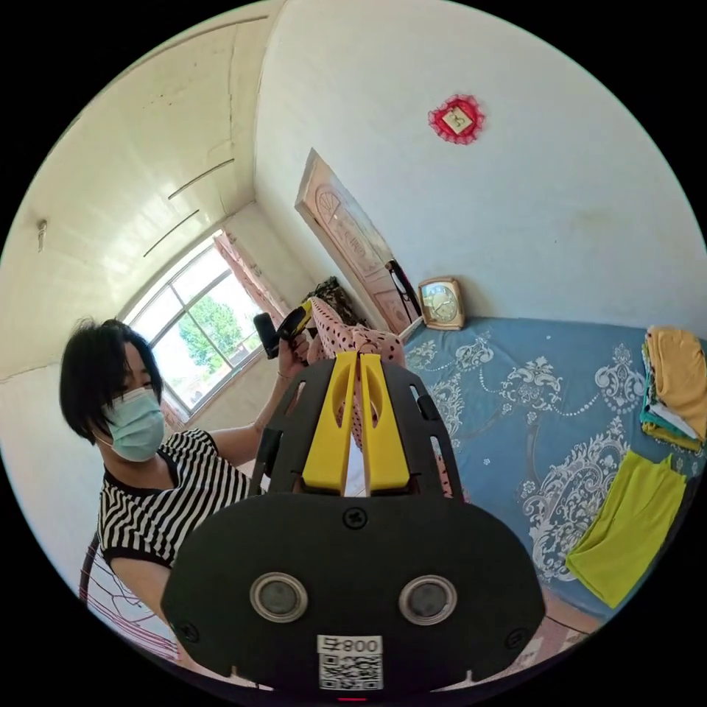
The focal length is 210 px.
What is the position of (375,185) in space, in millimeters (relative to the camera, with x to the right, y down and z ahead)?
(123, -1072, 1007)

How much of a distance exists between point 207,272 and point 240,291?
2.333 ft

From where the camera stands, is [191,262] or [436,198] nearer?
[436,198]

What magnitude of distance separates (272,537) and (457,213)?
1.168m

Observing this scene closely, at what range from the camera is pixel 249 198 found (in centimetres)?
234.5

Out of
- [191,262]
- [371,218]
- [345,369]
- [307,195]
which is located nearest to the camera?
[345,369]

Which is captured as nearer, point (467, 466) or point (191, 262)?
point (467, 466)

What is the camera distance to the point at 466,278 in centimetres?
101.5

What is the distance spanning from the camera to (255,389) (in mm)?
2968

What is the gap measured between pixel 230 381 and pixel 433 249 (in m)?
3.152

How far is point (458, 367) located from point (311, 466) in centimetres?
100.9

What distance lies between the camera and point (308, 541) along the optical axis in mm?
39

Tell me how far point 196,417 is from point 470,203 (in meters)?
4.043

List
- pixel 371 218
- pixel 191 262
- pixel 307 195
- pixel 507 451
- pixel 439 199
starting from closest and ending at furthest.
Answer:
pixel 507 451
pixel 439 199
pixel 371 218
pixel 307 195
pixel 191 262

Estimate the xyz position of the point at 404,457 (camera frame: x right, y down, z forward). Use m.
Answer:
(0.017, 0.033, 0.066)

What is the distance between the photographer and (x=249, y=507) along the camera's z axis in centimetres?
4.4

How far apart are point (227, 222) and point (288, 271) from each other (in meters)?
1.323

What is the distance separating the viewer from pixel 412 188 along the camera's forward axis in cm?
85.3

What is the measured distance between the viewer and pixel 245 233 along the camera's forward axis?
2617 mm

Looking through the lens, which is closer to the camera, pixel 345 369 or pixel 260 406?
pixel 345 369

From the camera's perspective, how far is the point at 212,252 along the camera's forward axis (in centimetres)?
268.3

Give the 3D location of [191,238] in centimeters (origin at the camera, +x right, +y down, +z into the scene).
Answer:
(-245.8, -182.3, 221.1)

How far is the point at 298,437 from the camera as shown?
70 millimetres
